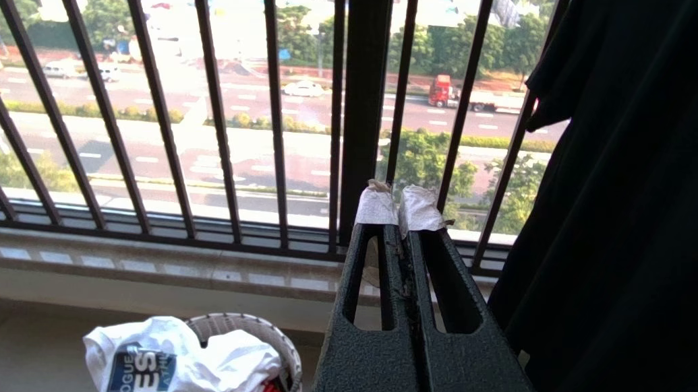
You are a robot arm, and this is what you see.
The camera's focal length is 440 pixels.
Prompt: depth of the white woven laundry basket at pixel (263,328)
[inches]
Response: about 37.8 inches

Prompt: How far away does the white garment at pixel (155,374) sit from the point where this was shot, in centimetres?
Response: about 80.4 centimetres

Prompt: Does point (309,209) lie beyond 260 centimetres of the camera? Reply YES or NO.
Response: NO

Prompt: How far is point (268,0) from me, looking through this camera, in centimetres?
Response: about 78.8 centimetres

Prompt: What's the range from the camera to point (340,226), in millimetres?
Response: about 1122 millimetres

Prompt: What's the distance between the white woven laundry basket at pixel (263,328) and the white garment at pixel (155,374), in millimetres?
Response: about 233 millimetres

